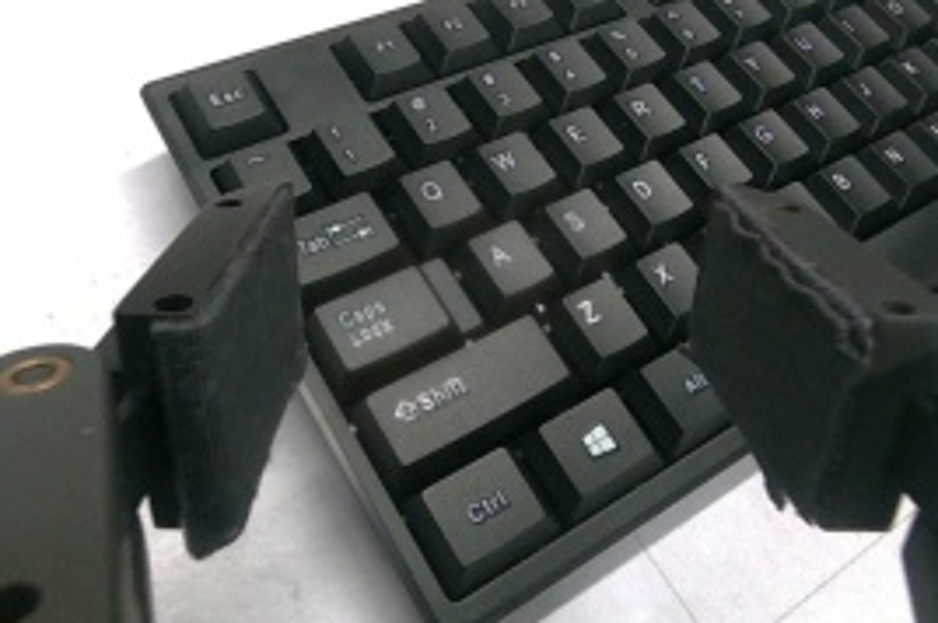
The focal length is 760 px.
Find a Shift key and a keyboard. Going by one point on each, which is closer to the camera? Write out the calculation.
Shift key: pixel (477, 397), depth ≈ 13.4 cm
Keyboard: pixel (894, 57), depth ≈ 19.9 cm
Depths: 13.4 < 19.9
Closer to the camera: Shift key
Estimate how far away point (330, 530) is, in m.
0.14
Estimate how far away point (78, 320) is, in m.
0.15
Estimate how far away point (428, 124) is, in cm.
16.2
